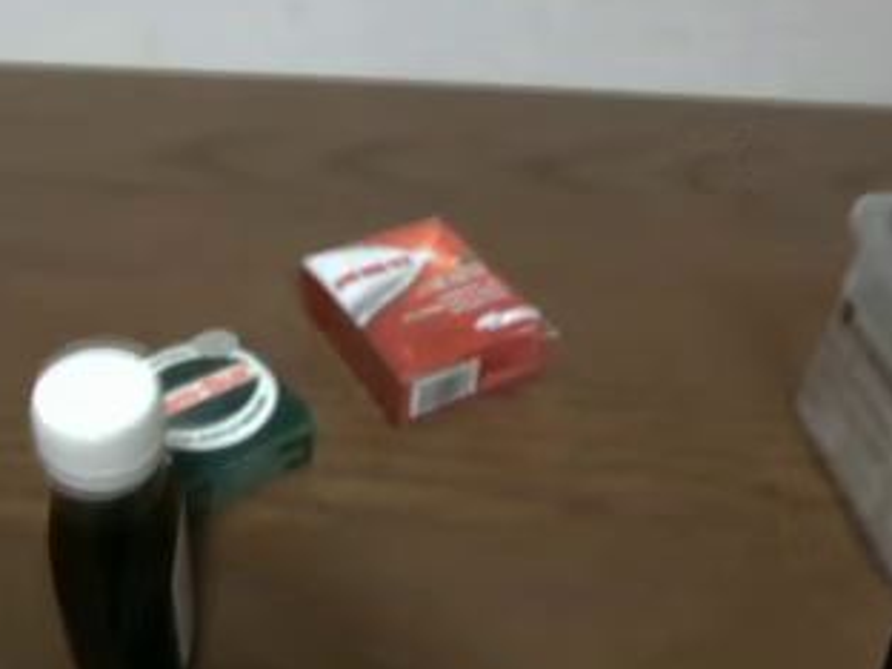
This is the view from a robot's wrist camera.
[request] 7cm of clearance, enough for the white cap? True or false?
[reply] true
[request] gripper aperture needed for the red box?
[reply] 7.6cm
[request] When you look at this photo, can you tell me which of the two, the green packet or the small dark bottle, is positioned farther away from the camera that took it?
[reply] the green packet
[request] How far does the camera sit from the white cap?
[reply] 21.0cm
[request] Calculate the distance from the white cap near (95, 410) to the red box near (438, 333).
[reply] 17.7cm
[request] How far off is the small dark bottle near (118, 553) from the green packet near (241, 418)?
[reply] 10.9cm
